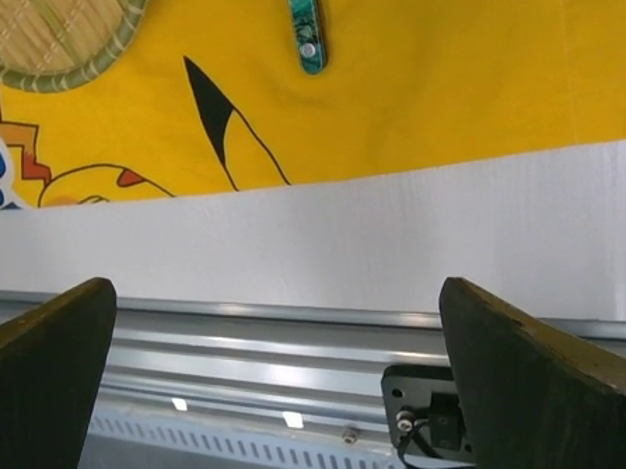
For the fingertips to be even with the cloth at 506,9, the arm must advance 12 cm.
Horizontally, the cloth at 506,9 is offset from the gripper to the right.
